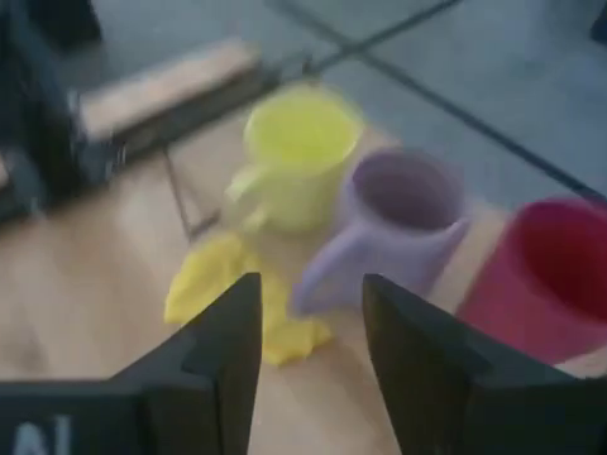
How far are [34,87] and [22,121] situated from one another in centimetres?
4.4

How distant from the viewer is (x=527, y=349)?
0.230 m

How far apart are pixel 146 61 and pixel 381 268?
243.0cm

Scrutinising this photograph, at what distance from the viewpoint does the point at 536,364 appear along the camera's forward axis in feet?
0.218

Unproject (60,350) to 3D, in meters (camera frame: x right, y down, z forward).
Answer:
(-0.271, 0.137, 0.444)

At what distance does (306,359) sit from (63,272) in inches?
12.58

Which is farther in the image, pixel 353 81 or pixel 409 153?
pixel 353 81

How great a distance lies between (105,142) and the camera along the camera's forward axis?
0.611 m

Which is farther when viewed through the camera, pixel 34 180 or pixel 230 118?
pixel 230 118

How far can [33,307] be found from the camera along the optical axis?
47.1 centimetres

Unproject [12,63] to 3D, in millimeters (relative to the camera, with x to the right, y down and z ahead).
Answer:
(-319, -179, 434)

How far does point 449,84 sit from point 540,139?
0.522 metres

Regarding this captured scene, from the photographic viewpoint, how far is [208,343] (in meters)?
0.068

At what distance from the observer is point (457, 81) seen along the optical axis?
215.4 cm

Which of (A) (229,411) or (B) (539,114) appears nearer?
(A) (229,411)

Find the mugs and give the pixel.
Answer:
(385, 216)

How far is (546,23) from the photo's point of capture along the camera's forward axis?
8.173ft

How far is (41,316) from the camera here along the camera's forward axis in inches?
18.33
